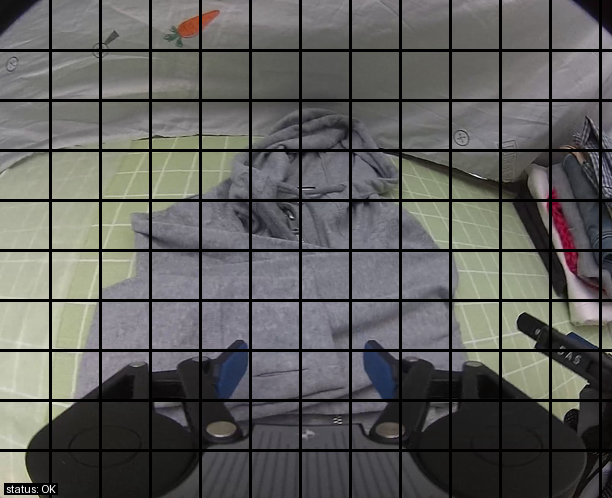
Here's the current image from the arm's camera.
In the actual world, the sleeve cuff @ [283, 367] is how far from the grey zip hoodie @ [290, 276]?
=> 8.0 cm
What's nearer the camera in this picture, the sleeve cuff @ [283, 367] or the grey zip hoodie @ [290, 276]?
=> the sleeve cuff
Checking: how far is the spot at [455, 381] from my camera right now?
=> 8.3 cm
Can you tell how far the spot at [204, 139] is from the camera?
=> 36.4 cm
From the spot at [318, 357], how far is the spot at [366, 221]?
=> 17.3 cm
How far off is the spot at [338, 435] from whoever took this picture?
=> 5.8 cm
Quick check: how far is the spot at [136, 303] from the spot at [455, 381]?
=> 21.4 cm
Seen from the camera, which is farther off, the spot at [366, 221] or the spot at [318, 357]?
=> the spot at [366, 221]
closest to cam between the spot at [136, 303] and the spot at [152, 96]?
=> the spot at [136, 303]
